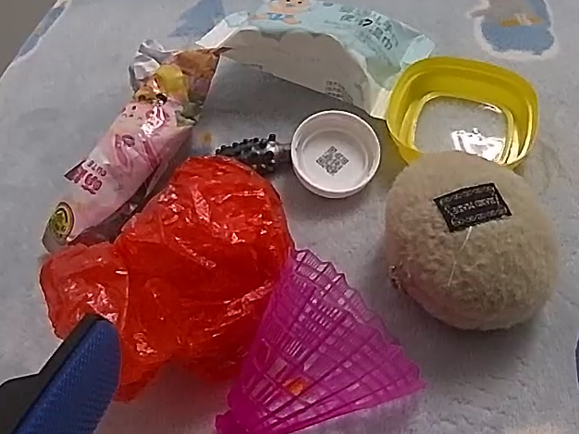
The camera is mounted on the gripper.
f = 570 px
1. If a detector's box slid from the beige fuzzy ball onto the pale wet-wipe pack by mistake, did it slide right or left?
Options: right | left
left
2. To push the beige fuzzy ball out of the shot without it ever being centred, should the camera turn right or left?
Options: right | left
left
